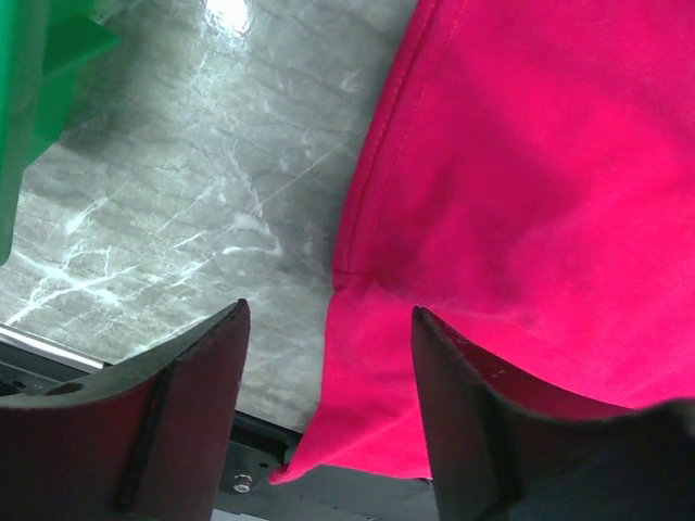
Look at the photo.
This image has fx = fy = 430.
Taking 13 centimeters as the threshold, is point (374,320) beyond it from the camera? yep
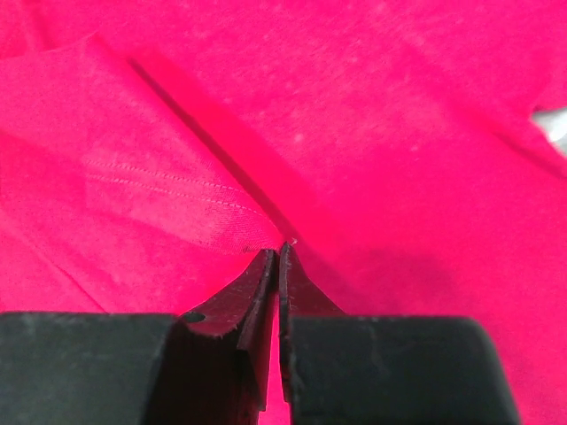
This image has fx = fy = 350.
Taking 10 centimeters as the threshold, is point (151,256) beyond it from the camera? yep
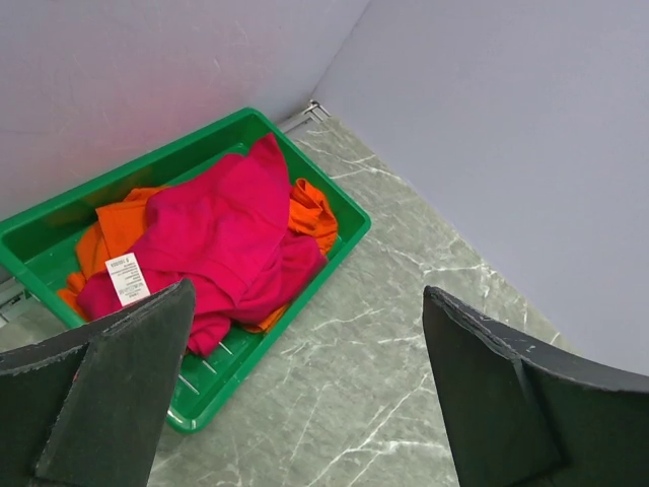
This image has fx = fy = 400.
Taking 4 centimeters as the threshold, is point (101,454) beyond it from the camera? yep
